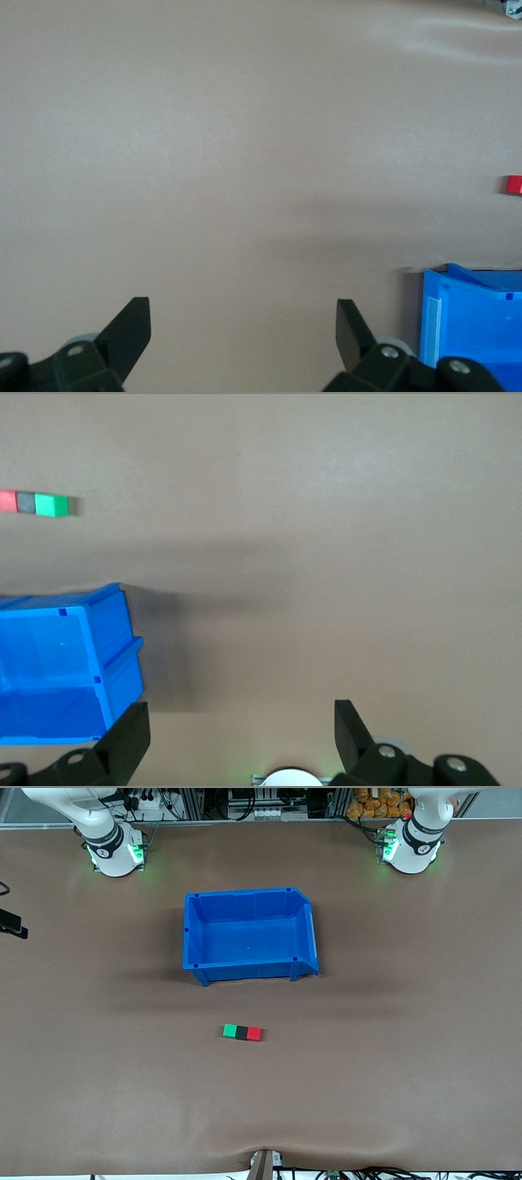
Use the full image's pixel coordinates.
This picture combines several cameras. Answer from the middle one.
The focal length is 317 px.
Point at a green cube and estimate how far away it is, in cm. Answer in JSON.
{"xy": [51, 505], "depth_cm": 54.0}
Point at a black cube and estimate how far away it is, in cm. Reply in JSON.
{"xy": [26, 502], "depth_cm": 54.3}
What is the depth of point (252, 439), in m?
0.518
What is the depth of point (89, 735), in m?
0.542
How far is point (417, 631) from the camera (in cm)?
58.6
